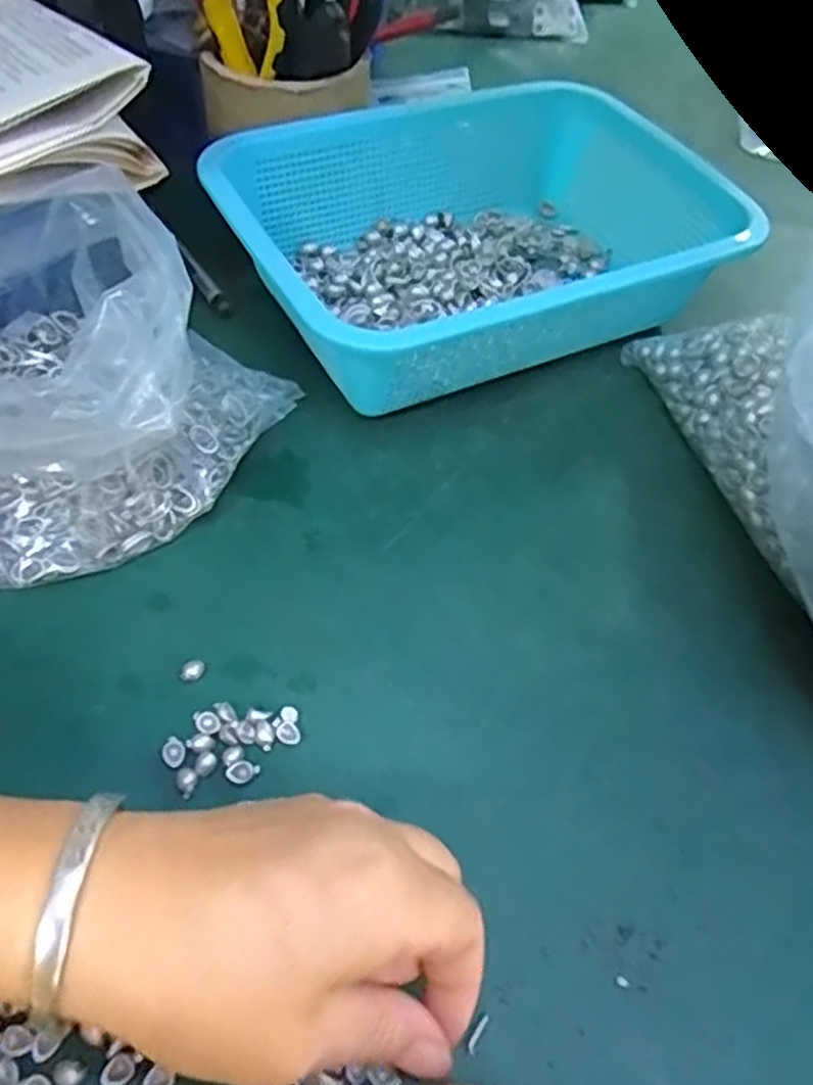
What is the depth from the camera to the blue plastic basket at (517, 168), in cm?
45.1
